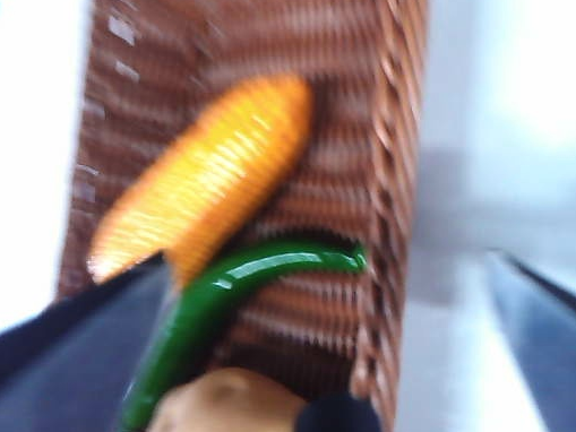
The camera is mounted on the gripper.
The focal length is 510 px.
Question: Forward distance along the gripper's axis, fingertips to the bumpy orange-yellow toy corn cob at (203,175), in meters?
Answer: 0.095 m

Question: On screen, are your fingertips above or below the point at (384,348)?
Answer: above

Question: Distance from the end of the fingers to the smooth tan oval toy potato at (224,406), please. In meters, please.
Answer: 0.073 m

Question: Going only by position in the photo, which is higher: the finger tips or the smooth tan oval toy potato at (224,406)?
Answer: the finger tips

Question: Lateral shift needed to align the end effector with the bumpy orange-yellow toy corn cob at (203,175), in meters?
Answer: 0.056 m left

